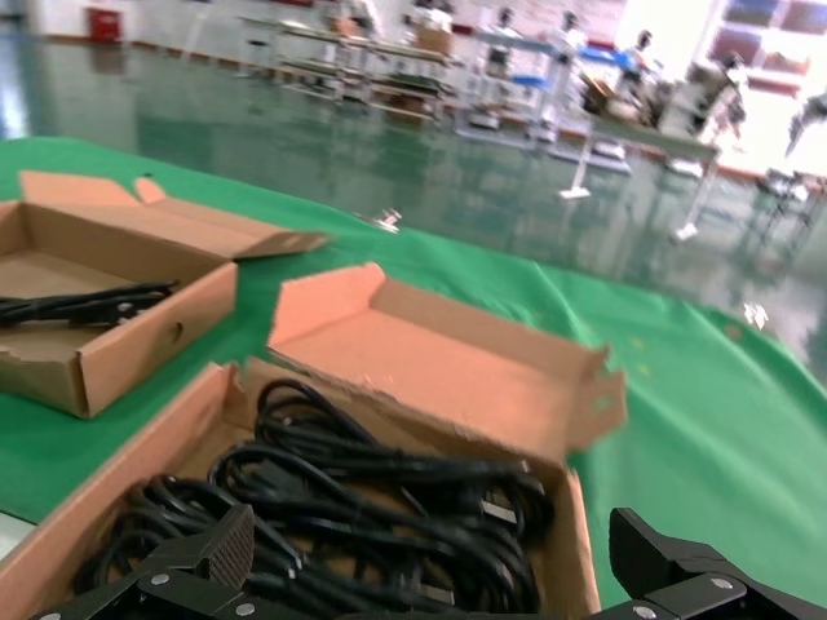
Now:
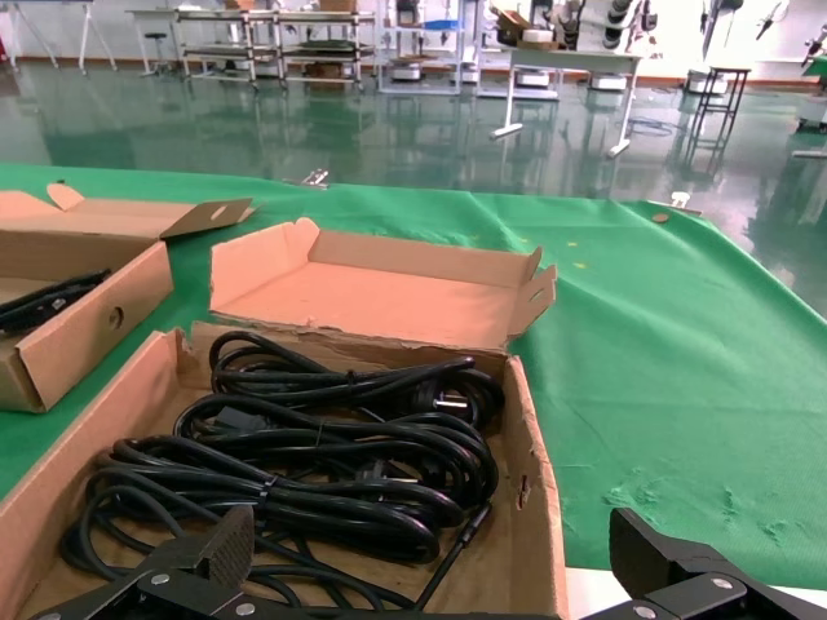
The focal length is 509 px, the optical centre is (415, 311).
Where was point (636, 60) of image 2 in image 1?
[717, 151]
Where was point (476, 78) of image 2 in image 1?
[551, 137]
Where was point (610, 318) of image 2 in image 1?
[670, 437]
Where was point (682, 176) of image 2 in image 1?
[744, 273]
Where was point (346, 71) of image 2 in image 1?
[427, 108]
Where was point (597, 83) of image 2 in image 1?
[672, 164]
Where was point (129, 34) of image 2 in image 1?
[234, 37]
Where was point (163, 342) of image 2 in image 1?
[217, 377]
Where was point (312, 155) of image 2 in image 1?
[377, 181]
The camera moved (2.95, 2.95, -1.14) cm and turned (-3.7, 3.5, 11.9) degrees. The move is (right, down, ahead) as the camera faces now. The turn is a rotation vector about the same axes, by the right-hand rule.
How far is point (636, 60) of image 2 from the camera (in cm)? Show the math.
Match in image 1: (717, 151)
Lens distortion: small
With the camera's turn undone = (717, 151) rotated by (3.7, -3.5, -11.9) degrees = (642, 64)
Disparity in x = 642 − 636 = 6 px, too small to triangulate
Depth by eye ≈ 248.5 cm
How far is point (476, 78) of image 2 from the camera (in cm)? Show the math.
Match in image 1: (551, 137)
Lens distortion: small
With the camera's turn undone = (551, 137) rotated by (3.7, -3.5, -11.9) degrees = (479, 80)
Disparity in x = 479 − 476 = 3 px, too small to triangulate
Depth by eye ≈ 419.8 cm
